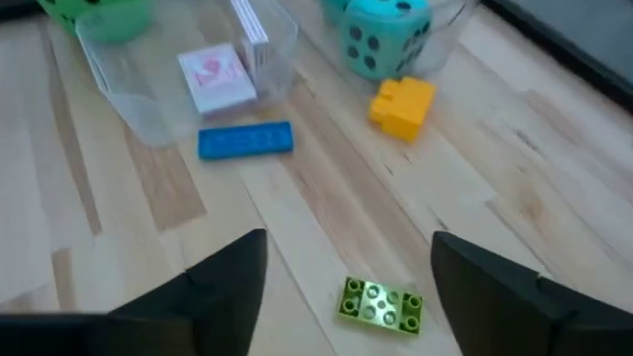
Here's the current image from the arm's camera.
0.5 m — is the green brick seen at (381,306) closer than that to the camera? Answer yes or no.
yes
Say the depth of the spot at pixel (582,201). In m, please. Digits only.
0.360
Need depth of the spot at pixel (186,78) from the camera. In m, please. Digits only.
0.405
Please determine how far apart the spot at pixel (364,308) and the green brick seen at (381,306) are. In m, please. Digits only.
0.013
